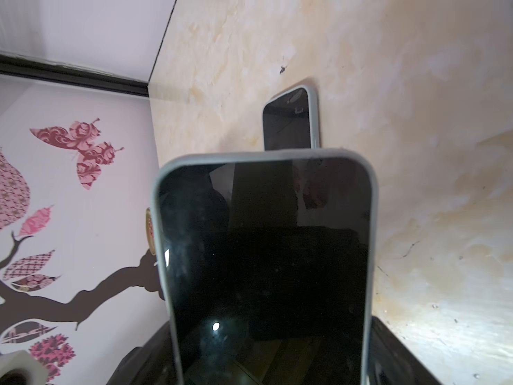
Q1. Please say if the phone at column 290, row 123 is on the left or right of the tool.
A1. right

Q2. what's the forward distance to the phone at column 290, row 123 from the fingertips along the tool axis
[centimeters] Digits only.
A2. 17.3

